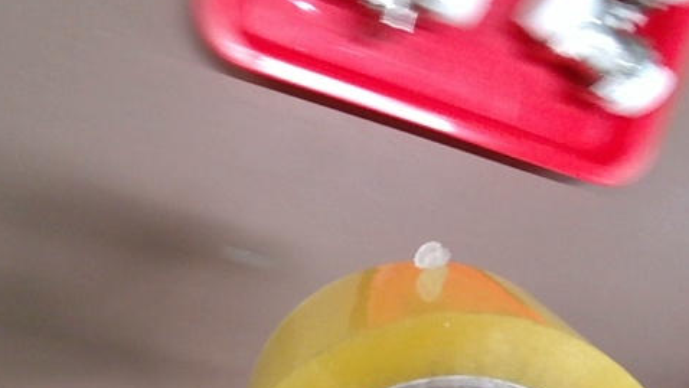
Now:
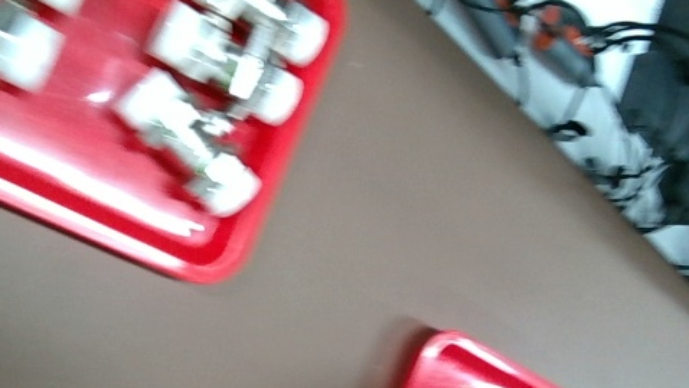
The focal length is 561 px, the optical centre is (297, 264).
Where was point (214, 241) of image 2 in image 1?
[613, 141]
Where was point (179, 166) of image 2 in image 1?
[577, 70]
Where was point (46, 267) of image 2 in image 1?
[466, 187]
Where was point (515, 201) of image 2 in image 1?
out of view
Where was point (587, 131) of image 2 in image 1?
out of view
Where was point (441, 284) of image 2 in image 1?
out of view
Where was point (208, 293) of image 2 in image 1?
[602, 194]
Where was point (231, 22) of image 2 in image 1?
out of view
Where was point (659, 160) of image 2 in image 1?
out of view
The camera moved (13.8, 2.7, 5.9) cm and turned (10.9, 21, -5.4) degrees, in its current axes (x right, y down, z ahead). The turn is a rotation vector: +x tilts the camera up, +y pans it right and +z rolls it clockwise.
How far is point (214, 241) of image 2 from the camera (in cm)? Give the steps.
In image 1: (613, 141)
Lens distortion: small
Corrected for the turn = (613, 141) rotated by (-10.9, -21, 5.4) degrees = (380, 276)
Parallax in x = 380 − 214 = 166 px
Pixels from centre = 380 − 297 = 83 px
Depth = (focal length × move right − pixels from centre × move ahead) ÷ parallax = (561 × 13.8 − 83 × 5.9) ÷ 166 = (7741.8 − 489.7) ÷ 166 = 7252.1 ÷ 166 = 43.7 cm
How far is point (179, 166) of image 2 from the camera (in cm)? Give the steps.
In image 1: (577, 70)
Lens distortion: small
Corrected for the turn = (577, 70) rotated by (-10.9, -21, 5.4) degrees = (355, 212)
Parallax in x = 355 − 179 = 176 px
Pixels from centre = 355 − 297 = 58 px
Depth = (focal length × move right − pixels from centre × move ahead) ÷ parallax = (561 × 13.8 − 58 × 5.9) ÷ 176 = (7741.8 − 342.2) ÷ 176 = 7399.6 ÷ 176 = 42.0 cm
